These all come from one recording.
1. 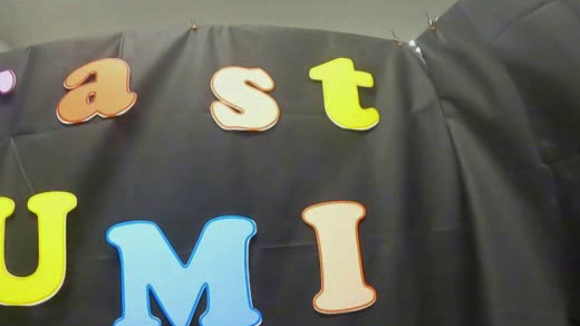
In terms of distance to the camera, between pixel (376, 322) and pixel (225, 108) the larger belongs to pixel (225, 108).
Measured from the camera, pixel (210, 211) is 826 mm away.
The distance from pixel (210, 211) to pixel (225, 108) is 340 mm.
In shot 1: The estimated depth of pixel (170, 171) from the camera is 851 mm.
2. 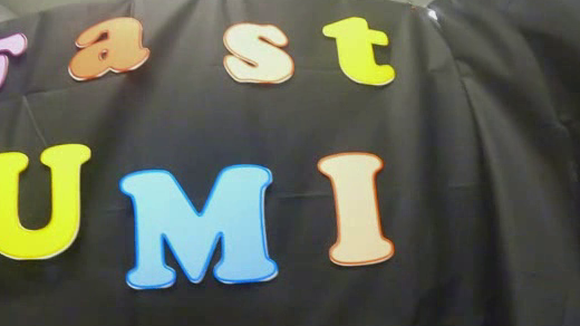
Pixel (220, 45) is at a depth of 970 mm.
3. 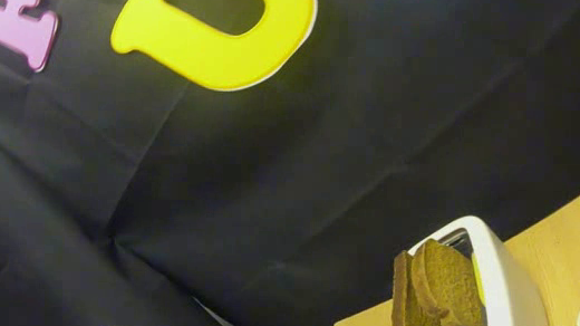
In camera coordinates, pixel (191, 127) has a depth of 609 mm.
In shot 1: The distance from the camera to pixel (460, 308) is 828 mm.
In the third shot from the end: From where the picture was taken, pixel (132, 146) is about 860 mm away.
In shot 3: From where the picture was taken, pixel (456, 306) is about 254 mm away.
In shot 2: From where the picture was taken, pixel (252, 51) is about 983 mm away.
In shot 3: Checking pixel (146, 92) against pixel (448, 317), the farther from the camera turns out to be pixel (146, 92).
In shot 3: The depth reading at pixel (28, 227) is 637 mm.
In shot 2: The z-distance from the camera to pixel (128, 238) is 730 mm.
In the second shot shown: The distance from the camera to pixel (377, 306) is 775 mm.
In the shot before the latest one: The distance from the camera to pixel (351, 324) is 750 mm.
